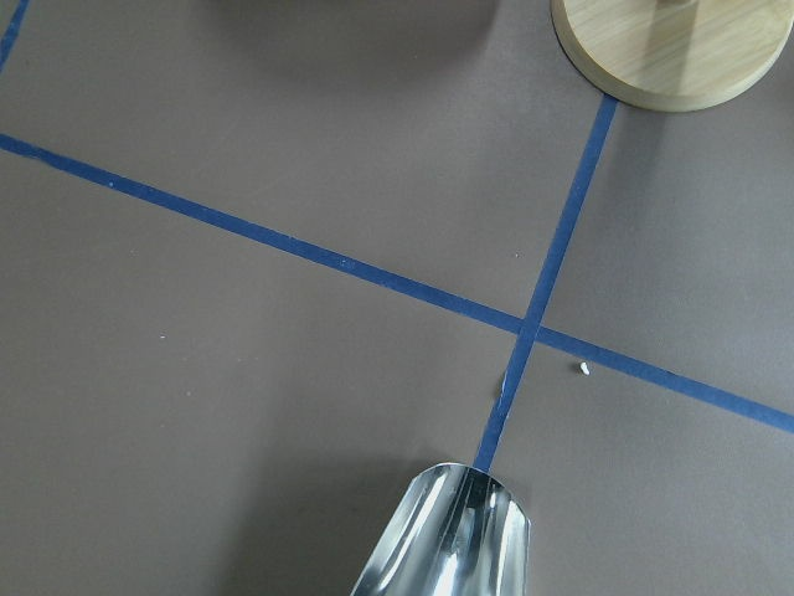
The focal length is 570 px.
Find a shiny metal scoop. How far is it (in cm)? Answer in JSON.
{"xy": [455, 534], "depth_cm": 32.3}
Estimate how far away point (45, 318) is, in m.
0.371
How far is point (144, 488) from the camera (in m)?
0.355
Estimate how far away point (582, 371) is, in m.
0.347
